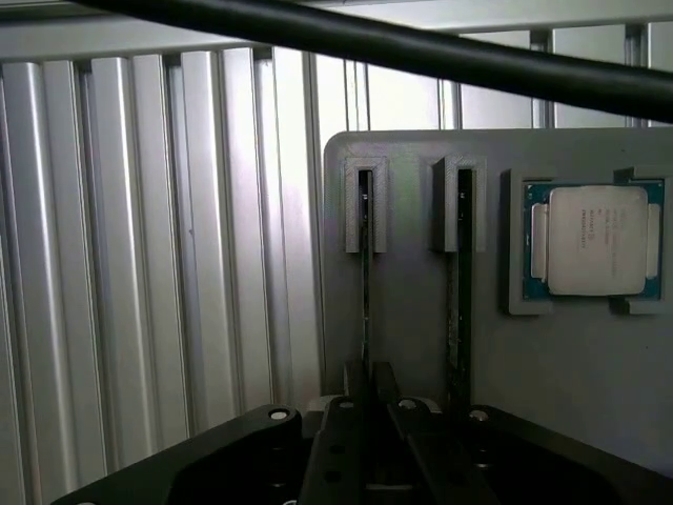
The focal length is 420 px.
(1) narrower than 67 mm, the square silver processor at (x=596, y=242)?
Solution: yes
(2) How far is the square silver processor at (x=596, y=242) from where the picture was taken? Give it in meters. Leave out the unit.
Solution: 0.161
